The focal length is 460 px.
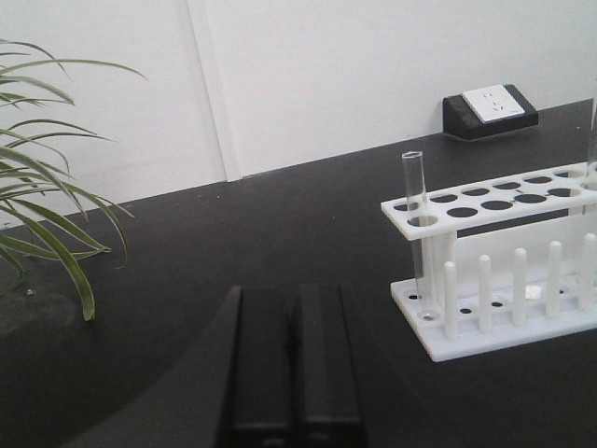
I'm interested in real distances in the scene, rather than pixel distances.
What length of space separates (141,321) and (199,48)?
49.0cm

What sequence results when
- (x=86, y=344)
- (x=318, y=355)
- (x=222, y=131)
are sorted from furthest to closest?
1. (x=222, y=131)
2. (x=86, y=344)
3. (x=318, y=355)

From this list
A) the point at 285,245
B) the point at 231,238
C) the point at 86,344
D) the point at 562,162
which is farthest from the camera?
the point at 562,162

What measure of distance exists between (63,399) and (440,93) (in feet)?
2.649

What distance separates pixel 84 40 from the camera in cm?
73.5

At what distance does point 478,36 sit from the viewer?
883 millimetres

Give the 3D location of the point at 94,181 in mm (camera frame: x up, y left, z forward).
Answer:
(39, 341, 811)

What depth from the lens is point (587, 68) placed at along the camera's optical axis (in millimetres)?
961

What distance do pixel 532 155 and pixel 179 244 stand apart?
21.97 inches

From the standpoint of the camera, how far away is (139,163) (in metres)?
0.818

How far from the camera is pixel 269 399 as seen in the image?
7.9 cm

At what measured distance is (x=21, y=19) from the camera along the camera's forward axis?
706mm

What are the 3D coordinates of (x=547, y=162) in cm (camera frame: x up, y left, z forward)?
(6.1, -38.5, 69.0)

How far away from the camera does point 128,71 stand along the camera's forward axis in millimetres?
764

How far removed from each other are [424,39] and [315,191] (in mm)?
379

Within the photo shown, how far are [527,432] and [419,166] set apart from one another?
0.615 ft

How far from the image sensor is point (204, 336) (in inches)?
3.61

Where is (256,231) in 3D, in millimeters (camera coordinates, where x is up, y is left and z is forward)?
(-39, 43, 623)

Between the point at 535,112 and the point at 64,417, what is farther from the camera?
the point at 535,112

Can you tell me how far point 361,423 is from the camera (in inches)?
2.75

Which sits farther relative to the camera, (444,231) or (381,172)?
(381,172)

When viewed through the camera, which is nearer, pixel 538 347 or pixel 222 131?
pixel 538 347

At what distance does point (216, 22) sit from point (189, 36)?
0.167ft
